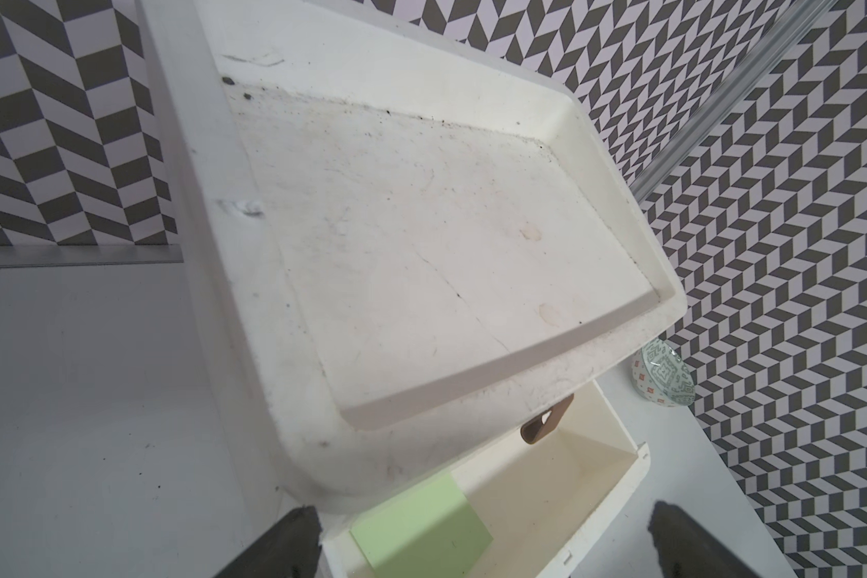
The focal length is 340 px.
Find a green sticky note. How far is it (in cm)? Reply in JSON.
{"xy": [421, 537], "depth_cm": 23.9}
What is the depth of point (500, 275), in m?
0.178
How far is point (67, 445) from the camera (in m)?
0.245
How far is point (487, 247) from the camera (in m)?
0.185
